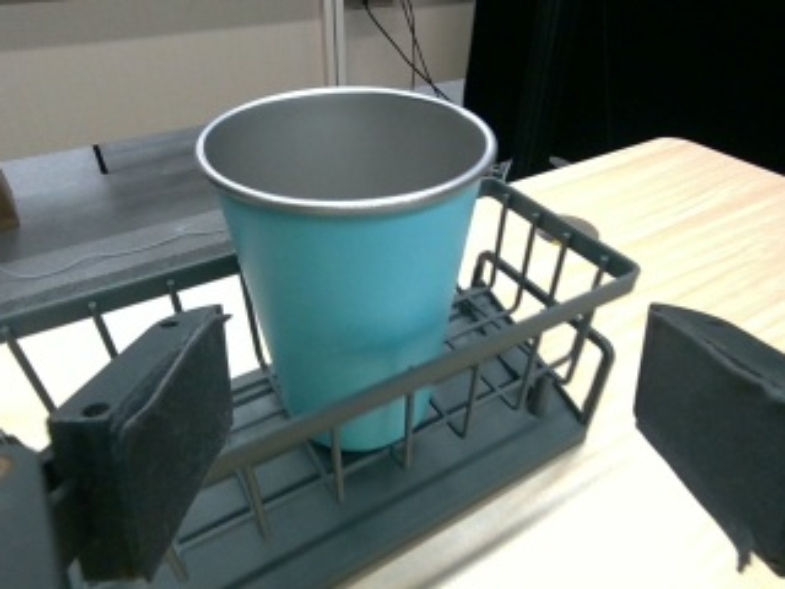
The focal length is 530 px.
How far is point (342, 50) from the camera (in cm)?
150.1
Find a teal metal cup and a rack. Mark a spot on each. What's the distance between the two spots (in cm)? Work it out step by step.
Teal metal cup: pixel (347, 168), depth ≈ 20.0 cm
Rack: pixel (307, 509), depth ≈ 21.2 cm
Difference in the image plane ≈ 13.4 cm
Depth difference = 21.2 − 20.0 = 1.2 cm
Distance = √(difference in the image plane² + depth difference²) = √(13.4² + 1.2²) = 13.5 cm
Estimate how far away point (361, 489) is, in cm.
22.0
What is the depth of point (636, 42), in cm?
119.6
